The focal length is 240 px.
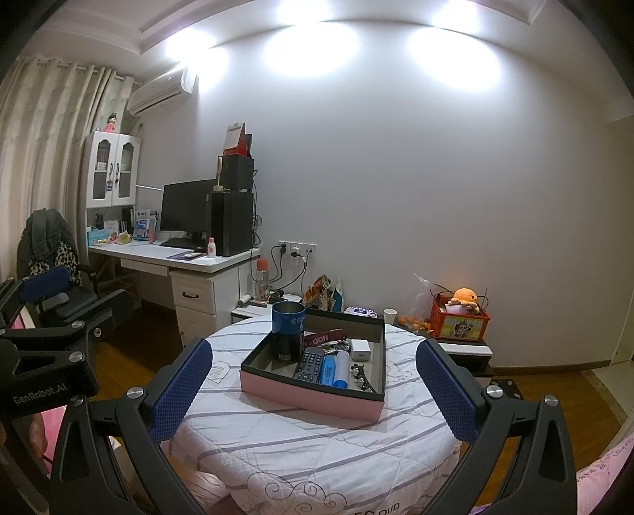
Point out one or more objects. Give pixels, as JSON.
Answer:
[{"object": "tablecloth", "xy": [372, 509]}]

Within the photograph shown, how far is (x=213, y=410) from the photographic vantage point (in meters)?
0.311

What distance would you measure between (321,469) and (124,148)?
8.389 feet

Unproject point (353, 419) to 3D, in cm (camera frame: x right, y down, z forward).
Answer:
(6.3, 23.2, 32.6)

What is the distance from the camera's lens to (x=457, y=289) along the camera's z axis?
51.85 inches

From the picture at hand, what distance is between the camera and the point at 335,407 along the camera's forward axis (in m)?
0.331

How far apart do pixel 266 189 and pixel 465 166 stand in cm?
126.0

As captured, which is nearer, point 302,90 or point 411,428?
point 411,428

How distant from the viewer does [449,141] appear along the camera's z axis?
1.146m

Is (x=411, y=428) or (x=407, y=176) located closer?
(x=411, y=428)

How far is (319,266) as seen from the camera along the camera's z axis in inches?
59.74

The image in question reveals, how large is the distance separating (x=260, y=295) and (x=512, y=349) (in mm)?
1842

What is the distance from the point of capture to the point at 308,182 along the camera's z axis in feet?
4.653

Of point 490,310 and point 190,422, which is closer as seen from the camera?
point 190,422

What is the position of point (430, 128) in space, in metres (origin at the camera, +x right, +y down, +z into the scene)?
(0.703, -0.853, 1.159)

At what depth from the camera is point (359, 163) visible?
4.322ft

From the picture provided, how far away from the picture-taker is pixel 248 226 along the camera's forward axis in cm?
145.4

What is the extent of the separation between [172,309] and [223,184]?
137.2 centimetres
